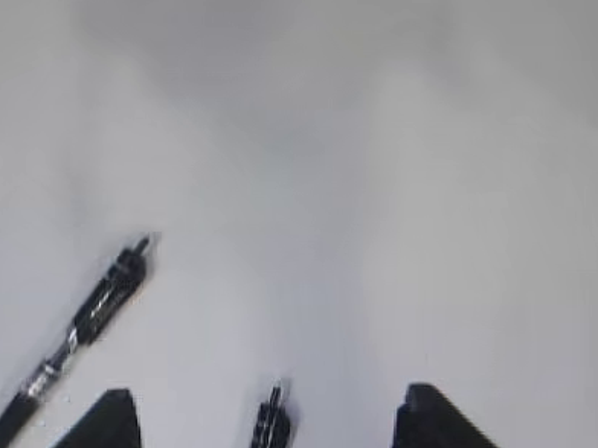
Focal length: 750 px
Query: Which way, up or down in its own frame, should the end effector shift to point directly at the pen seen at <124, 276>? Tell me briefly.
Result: You'd move down.
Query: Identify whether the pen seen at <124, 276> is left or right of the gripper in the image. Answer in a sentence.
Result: From the hand's current position, the pen seen at <124, 276> is to the left.
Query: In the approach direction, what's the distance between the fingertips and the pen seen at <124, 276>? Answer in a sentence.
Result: The gripper's remaining advance to be level with the pen seen at <124, 276> is 0.209 m.
